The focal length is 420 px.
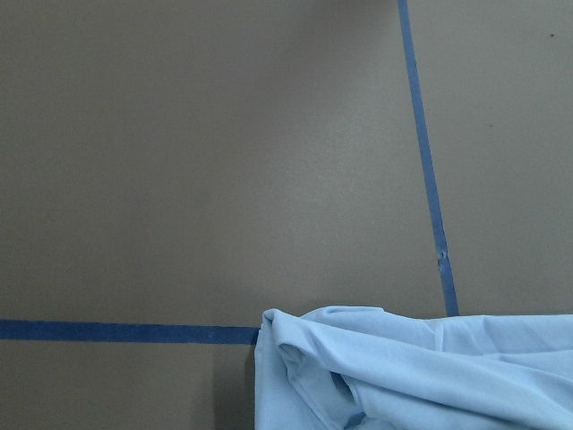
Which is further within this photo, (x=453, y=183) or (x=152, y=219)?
(x=453, y=183)

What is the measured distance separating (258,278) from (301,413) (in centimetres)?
8.1

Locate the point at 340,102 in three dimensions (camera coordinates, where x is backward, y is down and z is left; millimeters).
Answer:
(-335, -92, -43)

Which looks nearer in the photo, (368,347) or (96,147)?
(368,347)

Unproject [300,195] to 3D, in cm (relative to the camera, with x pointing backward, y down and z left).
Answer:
(-29.3, -1.5, -0.9)

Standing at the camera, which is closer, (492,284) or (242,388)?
(242,388)

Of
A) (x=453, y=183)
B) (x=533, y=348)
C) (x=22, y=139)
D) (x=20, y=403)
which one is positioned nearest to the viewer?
(x=20, y=403)

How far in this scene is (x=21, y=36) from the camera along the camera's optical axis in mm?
281

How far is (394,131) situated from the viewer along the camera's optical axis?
0.339 metres

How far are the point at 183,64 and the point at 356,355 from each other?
23.5 centimetres

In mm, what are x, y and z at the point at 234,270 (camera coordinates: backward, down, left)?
(-260, 33, 33)

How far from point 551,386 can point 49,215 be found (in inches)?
13.35

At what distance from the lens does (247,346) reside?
0.245m

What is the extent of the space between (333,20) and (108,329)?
307 mm

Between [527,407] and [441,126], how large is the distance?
8.65 inches

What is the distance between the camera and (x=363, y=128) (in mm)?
332

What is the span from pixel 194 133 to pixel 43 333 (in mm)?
153

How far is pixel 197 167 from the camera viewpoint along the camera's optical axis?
0.919 feet

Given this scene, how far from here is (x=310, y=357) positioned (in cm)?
23.4

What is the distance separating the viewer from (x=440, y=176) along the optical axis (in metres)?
0.335

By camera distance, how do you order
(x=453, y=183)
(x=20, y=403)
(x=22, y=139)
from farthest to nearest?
1. (x=453, y=183)
2. (x=22, y=139)
3. (x=20, y=403)

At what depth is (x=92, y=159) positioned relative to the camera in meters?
0.263

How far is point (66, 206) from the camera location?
248mm
